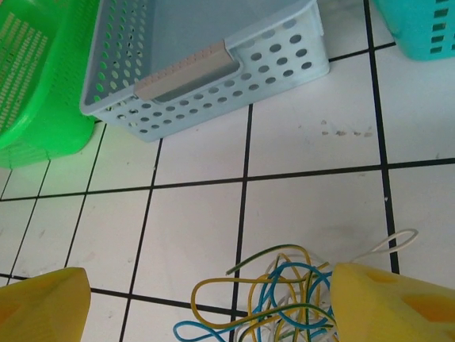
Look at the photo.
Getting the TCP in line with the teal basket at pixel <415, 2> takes 106 mm right and 76 mm up.
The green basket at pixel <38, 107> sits 283 mm from the gripper's fingertips.
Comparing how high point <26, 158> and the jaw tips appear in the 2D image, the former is higher.
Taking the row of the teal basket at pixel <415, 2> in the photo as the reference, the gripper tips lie below it.
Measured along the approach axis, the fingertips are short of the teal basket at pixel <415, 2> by 109 mm.
